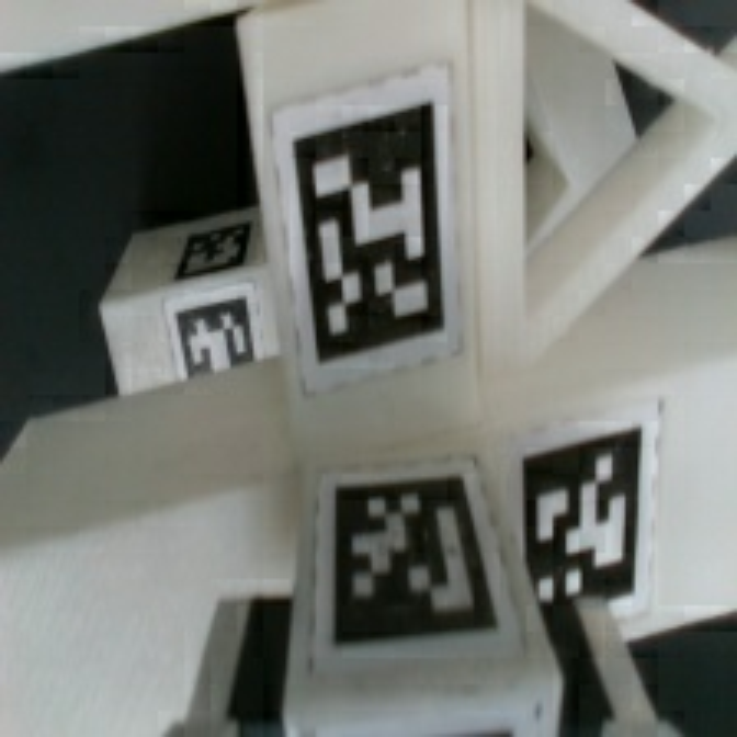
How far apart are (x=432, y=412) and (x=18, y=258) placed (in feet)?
0.49

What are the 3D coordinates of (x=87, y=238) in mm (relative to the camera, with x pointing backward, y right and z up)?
(-169, -93, 23)

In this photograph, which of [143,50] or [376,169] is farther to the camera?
[143,50]

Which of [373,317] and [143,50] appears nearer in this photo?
[373,317]

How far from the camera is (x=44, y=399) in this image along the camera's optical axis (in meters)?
0.18

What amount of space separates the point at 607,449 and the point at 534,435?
14mm

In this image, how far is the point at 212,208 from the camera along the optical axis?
172 millimetres

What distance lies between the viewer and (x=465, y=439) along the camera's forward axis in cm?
8.9

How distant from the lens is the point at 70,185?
165mm

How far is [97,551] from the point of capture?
0.09 meters

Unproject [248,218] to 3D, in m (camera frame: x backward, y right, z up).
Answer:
(-0.169, -0.041, 0.026)

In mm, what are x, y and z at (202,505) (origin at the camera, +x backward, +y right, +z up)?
(-88, -29, -14)

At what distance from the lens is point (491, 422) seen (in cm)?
9.0

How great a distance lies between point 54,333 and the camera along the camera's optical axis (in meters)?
0.17

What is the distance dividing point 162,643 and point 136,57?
0.11 m

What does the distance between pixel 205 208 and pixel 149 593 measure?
9.7 centimetres

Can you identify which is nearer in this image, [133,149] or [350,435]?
[350,435]

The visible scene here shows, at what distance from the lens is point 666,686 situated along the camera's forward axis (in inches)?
8.88

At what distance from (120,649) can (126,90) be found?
0.350ft

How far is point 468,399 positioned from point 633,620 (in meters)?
0.04

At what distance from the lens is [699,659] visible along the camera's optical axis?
0.735 feet
